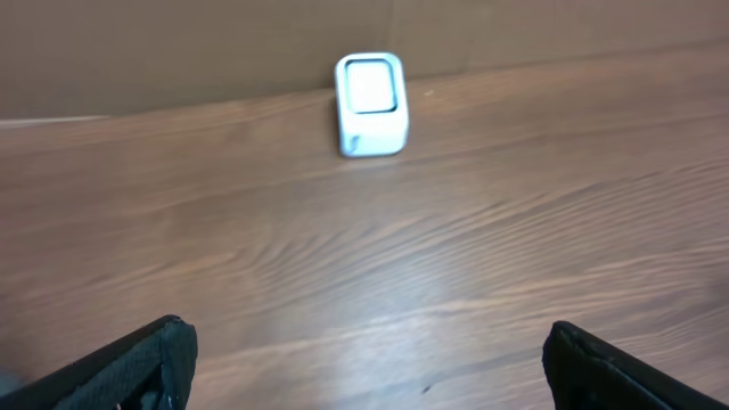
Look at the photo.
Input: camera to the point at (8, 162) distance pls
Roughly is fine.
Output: roughly 20 inches
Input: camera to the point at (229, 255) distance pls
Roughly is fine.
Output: roughly 18 inches
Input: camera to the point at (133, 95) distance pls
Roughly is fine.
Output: roughly 22 inches
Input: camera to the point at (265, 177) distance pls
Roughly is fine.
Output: roughly 20 inches
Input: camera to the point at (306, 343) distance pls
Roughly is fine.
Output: roughly 17 inches
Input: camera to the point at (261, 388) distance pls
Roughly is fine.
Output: roughly 16 inches
